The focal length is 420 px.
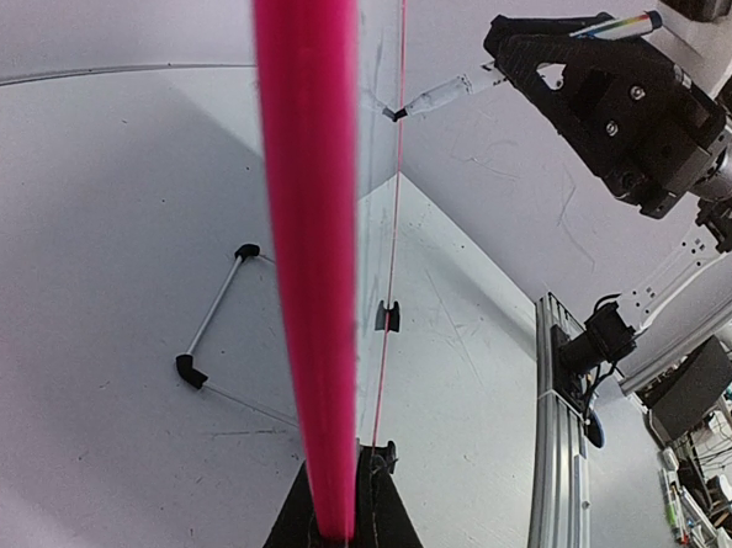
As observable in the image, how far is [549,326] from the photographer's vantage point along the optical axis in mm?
711

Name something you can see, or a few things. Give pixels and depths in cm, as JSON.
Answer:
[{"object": "thin bar", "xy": [212, 312], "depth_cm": 31.0}, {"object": "marker", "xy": [436, 95], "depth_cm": 16.4}]

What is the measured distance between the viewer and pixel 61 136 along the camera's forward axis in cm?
31.2

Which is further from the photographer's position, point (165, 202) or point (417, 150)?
point (417, 150)

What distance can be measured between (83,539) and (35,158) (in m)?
0.306

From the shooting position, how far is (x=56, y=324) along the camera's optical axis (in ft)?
0.713

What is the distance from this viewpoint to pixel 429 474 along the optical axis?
1.105ft

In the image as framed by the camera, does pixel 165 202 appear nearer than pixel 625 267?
Yes

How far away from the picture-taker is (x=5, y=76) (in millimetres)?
307

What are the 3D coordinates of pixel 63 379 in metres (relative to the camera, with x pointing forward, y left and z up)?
(0.200, 0.180, -0.066)

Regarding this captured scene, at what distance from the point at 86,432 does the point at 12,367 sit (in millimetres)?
60

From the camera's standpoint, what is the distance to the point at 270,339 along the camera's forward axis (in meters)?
0.332

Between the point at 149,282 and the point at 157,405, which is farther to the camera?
the point at 149,282

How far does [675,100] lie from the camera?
0.142 meters

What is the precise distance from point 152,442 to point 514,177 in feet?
2.382

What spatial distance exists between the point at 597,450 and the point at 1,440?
2.363 ft

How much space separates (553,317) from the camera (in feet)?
2.457

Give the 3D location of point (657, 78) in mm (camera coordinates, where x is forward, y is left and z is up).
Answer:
(135, -125, 81)
